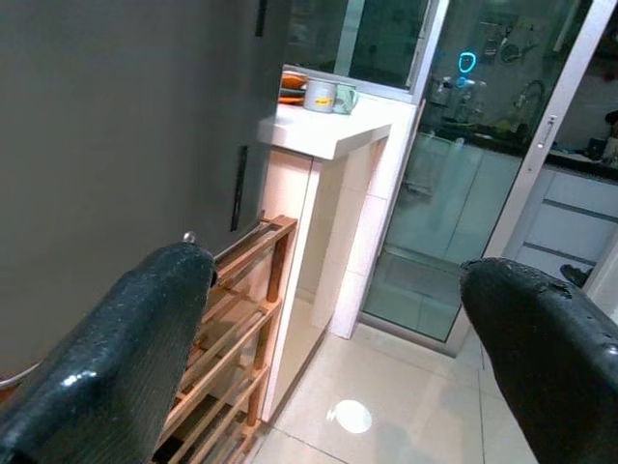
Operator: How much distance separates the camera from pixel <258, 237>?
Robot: ~66.5 centimetres
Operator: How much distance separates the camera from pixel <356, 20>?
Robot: ~112.8 centimetres
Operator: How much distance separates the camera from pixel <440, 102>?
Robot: ~118.5 centimetres
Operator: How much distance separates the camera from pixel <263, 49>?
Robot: ~48.7 centimetres
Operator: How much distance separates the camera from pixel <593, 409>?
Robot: ~6.1 centimetres
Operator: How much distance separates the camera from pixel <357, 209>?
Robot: ~113.2 centimetres
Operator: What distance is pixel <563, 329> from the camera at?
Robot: ~6.8 centimetres
